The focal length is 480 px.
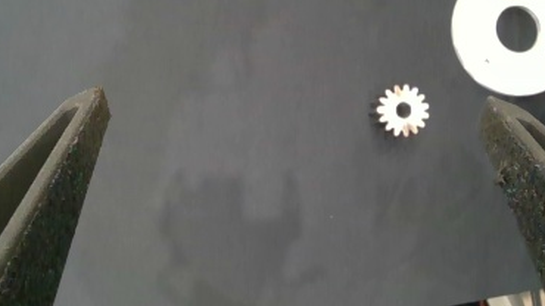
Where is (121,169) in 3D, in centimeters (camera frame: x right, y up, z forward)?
(-14.8, -1.6, 46.4)

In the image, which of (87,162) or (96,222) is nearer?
(87,162)

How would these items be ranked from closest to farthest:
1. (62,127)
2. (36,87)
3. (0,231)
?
(0,231), (62,127), (36,87)

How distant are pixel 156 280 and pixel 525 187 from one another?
0.413m

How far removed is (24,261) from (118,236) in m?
0.405

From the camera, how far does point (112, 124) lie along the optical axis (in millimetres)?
462

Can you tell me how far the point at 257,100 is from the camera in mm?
480

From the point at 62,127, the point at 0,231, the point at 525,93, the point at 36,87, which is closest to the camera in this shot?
the point at 0,231

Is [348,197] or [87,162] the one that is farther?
[348,197]

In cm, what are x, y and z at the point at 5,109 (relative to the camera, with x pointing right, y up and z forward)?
(-25.9, 4.2, 45.0)

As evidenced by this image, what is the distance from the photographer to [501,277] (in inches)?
19.84

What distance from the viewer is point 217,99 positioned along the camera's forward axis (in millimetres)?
475

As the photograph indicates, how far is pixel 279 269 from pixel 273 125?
14.3 centimetres

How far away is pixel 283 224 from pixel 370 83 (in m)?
0.169

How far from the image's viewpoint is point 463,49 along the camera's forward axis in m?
0.501

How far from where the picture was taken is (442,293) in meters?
0.498

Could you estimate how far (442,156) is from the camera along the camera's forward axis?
499 mm

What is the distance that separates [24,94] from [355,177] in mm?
337

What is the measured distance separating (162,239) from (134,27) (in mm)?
212

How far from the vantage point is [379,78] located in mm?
493

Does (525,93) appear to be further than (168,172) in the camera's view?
Yes

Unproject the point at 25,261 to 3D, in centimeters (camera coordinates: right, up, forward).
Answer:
(-4.1, -1.8, 7.9)

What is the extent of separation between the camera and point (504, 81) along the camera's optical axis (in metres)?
0.504
